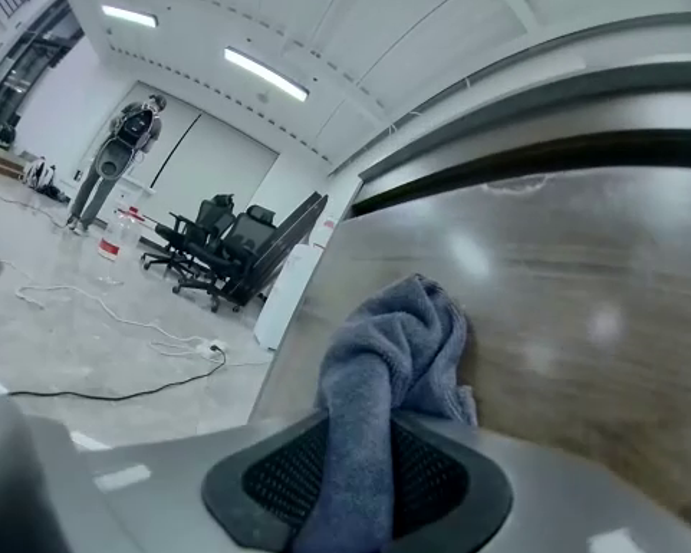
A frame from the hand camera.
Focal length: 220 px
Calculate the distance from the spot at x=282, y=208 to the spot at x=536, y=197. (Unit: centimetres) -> 386.9 centimetres
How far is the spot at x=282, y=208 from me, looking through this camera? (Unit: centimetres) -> 360.0 centimetres
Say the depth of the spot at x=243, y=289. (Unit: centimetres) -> 236.8 centimetres
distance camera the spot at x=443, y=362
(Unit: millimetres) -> 89 millimetres
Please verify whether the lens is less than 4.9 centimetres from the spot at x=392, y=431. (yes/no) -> No
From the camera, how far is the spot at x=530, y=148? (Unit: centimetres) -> 9.8 centimetres
